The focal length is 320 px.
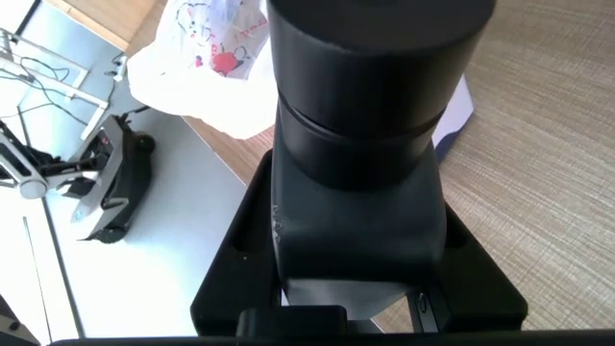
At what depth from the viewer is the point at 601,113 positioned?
230 mm

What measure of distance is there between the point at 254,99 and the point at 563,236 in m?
0.319

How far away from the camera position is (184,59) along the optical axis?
42.7cm

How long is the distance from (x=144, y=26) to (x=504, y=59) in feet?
2.238

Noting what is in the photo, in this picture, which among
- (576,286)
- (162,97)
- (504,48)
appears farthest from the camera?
(162,97)

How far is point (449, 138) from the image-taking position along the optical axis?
0.280 meters

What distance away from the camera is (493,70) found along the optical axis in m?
0.276

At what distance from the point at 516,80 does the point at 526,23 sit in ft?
0.173

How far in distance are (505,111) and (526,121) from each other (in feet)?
0.058

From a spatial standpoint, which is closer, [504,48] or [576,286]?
[576,286]

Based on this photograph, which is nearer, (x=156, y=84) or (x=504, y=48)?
(x=504, y=48)

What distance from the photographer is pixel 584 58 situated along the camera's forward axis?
0.243 m

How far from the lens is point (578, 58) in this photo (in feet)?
0.804

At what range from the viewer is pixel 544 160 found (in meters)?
0.241

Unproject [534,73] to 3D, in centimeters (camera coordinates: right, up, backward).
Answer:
(19.0, 8.2, -25.9)

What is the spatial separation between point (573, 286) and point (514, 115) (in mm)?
135

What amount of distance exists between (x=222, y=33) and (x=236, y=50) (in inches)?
1.27

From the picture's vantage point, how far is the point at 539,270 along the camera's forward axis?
0.226 metres

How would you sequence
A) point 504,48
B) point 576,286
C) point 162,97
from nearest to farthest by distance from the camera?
point 576,286, point 504,48, point 162,97

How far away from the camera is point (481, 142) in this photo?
0.267 metres

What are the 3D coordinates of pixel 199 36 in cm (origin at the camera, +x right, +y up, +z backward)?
(-15.5, 19.6, -45.0)

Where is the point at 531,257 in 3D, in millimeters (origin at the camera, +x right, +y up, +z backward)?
(167, -64, -230)

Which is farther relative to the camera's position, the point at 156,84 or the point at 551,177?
the point at 156,84
